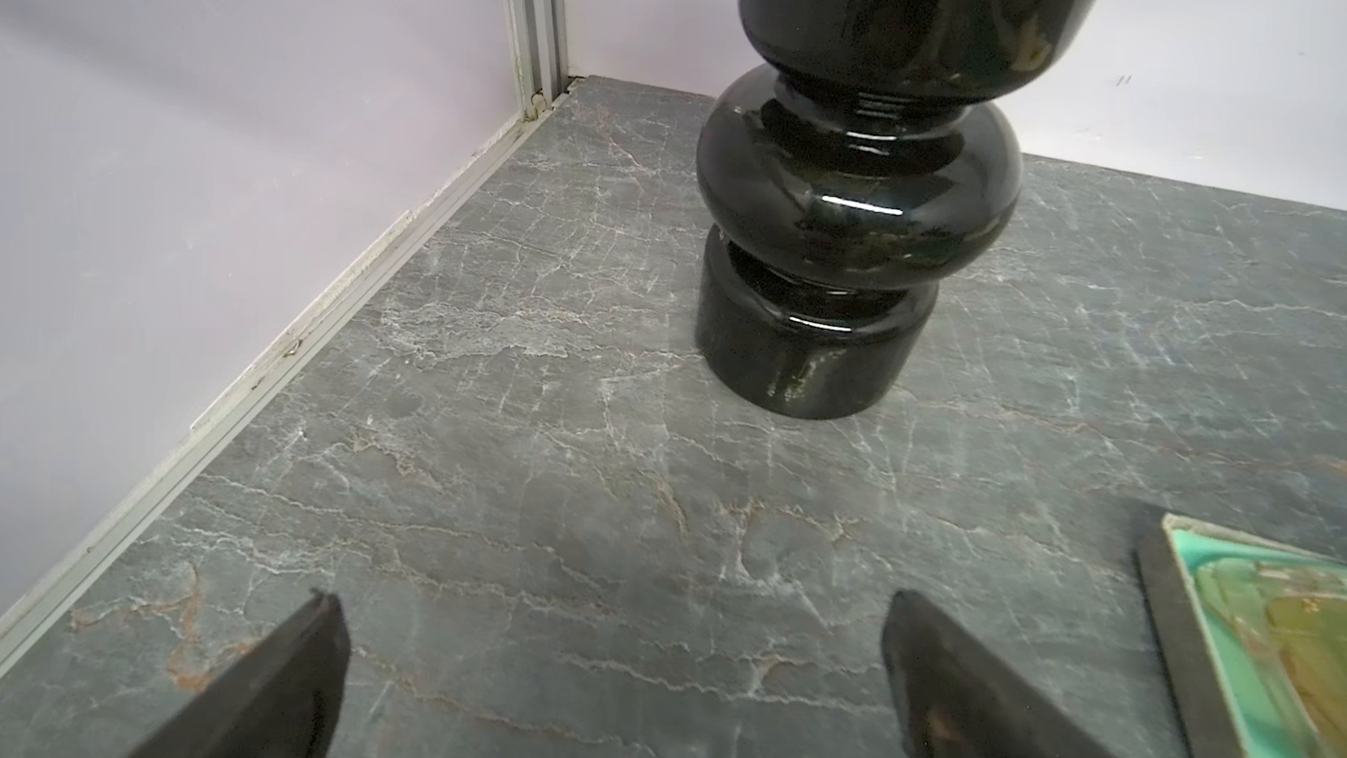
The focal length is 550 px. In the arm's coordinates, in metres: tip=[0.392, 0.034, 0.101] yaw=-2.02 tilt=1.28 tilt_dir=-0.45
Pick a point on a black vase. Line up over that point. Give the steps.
Black vase: at (846, 213)
Where the gripper would land: (604, 743)
Gap right in the picture ≈ 0.073 m
Gap up in the picture ≈ 0.102 m
Picture right, in the arm's axes = (cos(yaw), sin(yaw)) = (cos(-2.02), sin(-2.02)) = (-0.434, -0.901)
Picture up, in the arm's axes = (-sin(yaw), cos(yaw)) = (0.901, -0.434)
Move = gap right * picture right + gap up * picture up = 0.073 * (-0.434, -0.901) + 0.102 * (0.901, -0.434) = (0.060, -0.110) m
Target = tip + move = (0.392, 0.034) + (0.060, -0.110) = (0.452, -0.076) m
Distance to move = sqrt(0.060^2 + (-0.110)^2) = 0.125 m
Lined up to begin with (within 0.02 m)? 0.125 >= 0.02, so no
